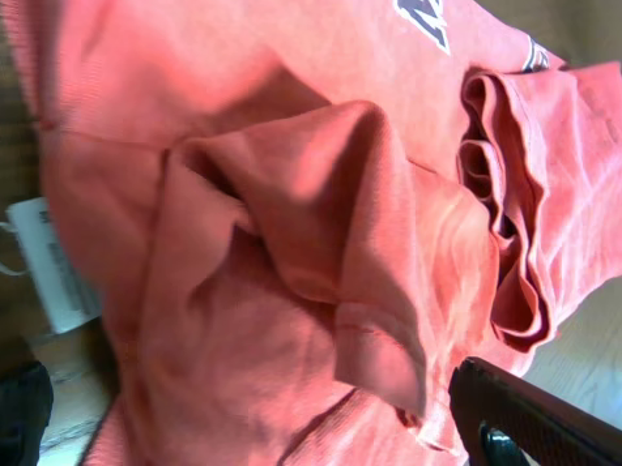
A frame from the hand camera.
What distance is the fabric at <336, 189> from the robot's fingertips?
2.1 in.
